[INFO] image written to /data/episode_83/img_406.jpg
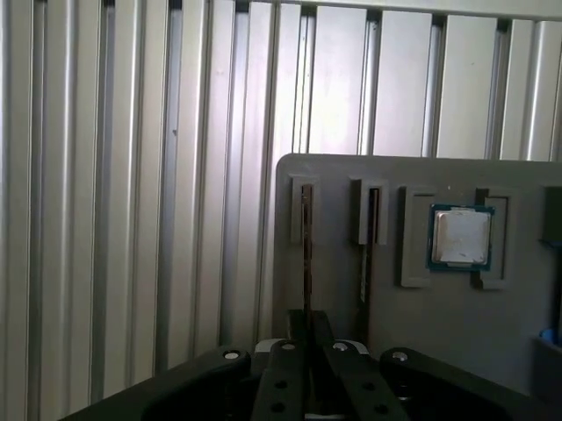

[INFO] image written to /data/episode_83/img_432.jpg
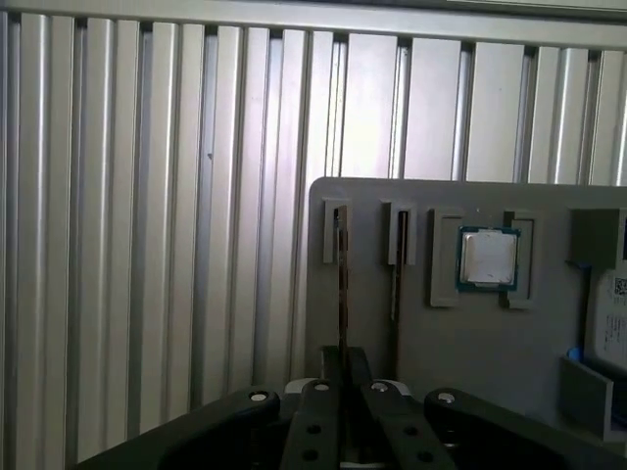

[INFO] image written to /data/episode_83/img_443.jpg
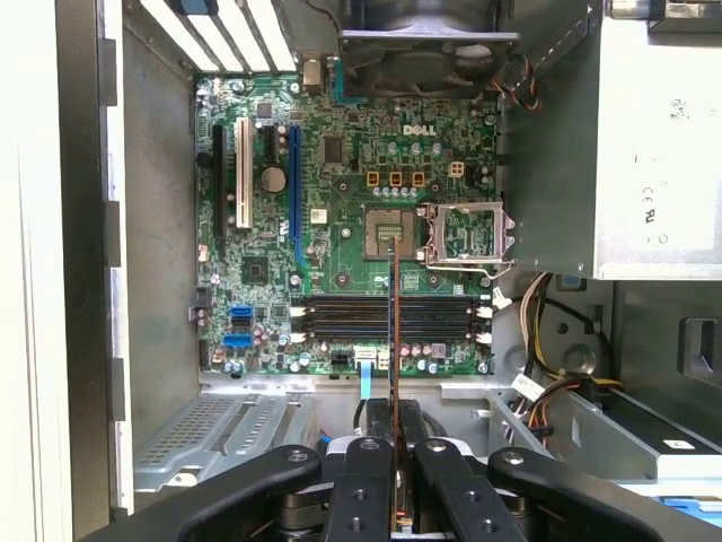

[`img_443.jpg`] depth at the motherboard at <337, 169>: 36.3 centimetres
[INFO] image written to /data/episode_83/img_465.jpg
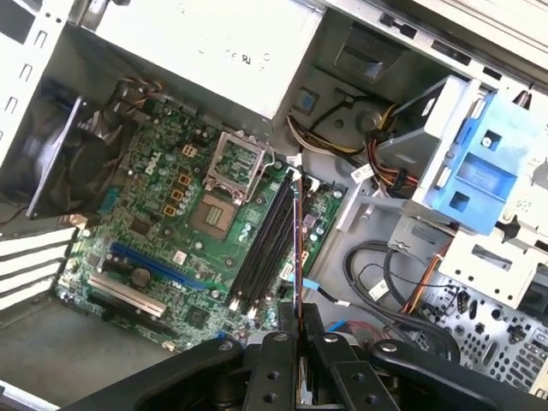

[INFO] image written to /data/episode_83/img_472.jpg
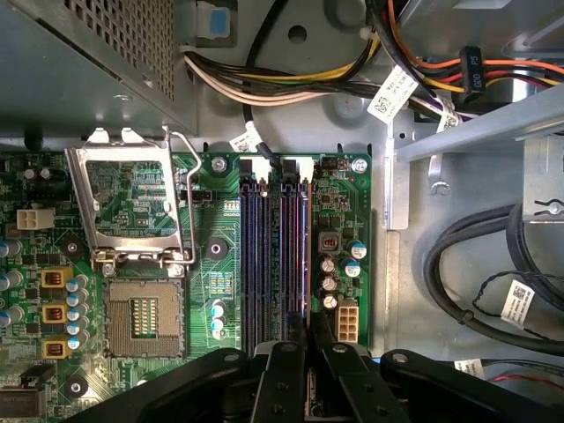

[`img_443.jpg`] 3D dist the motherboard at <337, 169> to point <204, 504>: 30.4 centimetres
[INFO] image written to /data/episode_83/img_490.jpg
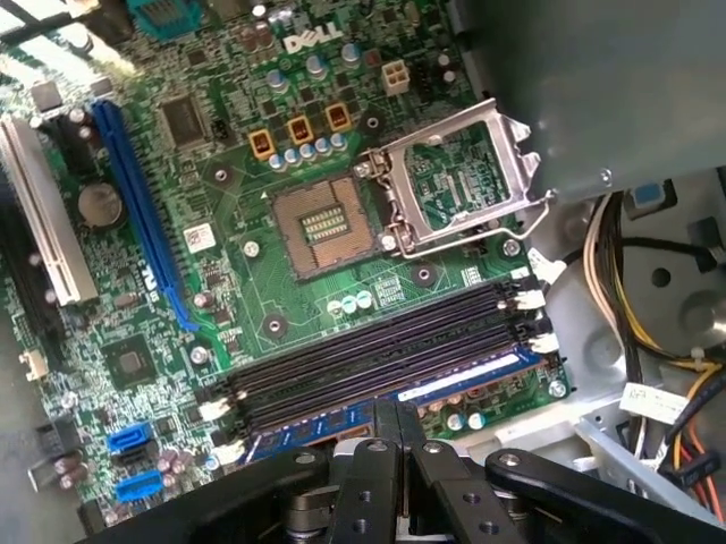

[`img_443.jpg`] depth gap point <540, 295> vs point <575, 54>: 12.3 centimetres
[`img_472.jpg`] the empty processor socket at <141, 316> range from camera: 18.2 centimetres
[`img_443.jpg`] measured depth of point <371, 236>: 36.5 centimetres
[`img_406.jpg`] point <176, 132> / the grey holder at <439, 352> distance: 20.8 centimetres
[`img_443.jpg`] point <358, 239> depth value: 36.6 centimetres
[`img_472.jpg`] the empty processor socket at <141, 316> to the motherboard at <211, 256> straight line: 5.0 centimetres
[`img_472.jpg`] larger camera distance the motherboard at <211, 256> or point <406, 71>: the motherboard at <211, 256>
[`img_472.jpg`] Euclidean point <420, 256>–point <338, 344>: 9.7 centimetres
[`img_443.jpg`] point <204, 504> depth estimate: 8.9 centimetres
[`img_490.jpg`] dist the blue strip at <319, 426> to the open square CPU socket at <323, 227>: 9.0 centimetres
